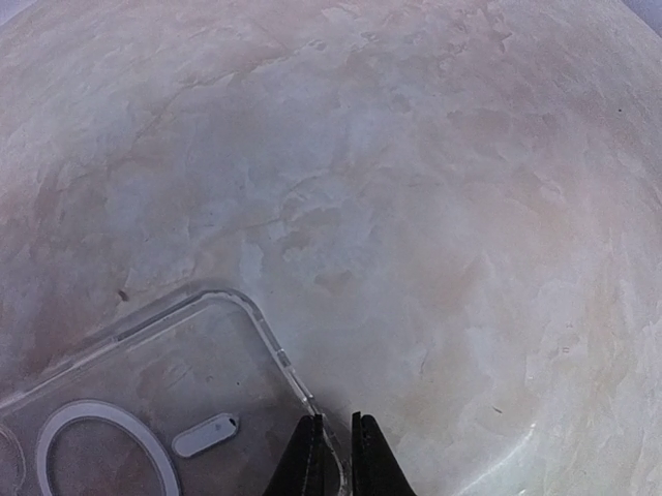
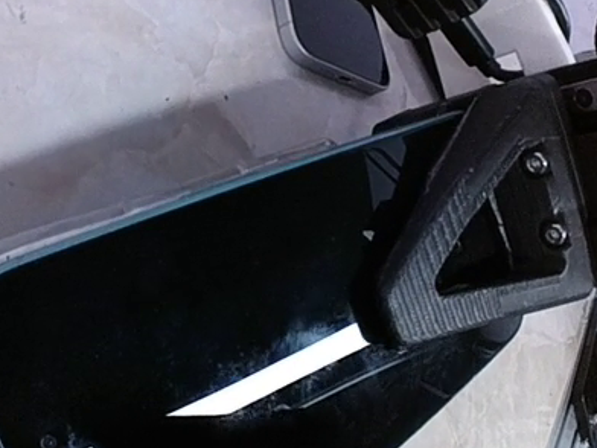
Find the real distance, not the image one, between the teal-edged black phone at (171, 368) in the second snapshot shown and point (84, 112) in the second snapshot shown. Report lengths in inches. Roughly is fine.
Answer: ~3 in
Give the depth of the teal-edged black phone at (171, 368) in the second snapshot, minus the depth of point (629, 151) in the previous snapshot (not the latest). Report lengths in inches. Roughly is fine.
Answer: -3 in
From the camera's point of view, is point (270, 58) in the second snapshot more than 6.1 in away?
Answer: Yes
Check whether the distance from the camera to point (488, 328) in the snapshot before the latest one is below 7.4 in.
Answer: Yes
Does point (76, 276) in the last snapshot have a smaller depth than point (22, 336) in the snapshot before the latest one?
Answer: Yes
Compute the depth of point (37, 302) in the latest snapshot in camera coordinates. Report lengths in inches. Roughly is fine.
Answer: ~3 in
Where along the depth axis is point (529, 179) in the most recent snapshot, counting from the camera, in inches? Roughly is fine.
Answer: ~5 in
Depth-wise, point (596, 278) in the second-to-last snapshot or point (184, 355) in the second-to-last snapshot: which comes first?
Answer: Point (184, 355) in the second-to-last snapshot
